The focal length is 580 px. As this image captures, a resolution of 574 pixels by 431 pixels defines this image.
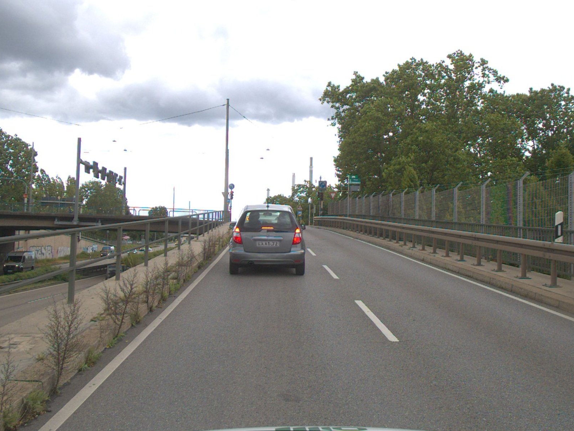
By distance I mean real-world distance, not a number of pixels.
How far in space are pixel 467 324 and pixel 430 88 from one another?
4634 centimetres

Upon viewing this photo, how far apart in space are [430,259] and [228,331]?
11.3 meters

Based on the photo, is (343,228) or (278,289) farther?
(343,228)

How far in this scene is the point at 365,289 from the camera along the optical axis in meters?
11.4

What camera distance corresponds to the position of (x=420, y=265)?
16604 millimetres

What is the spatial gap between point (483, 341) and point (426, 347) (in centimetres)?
81

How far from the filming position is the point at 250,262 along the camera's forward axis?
12.9 m

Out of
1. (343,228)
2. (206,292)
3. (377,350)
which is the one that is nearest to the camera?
(377,350)

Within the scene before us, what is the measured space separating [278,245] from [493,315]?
5.48 meters

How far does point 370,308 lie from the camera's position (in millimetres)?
9197

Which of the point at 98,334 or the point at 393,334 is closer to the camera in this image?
the point at 98,334

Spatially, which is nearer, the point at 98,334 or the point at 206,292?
the point at 98,334

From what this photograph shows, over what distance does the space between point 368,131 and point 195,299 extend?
33.0 m

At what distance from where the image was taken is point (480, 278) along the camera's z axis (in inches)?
523

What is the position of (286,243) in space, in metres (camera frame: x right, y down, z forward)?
(-0.02, 0.60, 13.01)

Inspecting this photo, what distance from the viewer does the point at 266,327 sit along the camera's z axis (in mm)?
7693

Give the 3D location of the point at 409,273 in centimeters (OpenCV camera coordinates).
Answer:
(305, 137, 1448)

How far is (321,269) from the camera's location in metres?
15.0

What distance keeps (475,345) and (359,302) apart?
3.11 m

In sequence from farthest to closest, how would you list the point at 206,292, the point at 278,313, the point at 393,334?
the point at 206,292
the point at 278,313
the point at 393,334

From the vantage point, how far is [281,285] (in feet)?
38.7

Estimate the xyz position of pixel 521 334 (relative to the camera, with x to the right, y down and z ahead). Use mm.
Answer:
(3036, 1467, 7491)

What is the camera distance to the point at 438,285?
12.2 meters
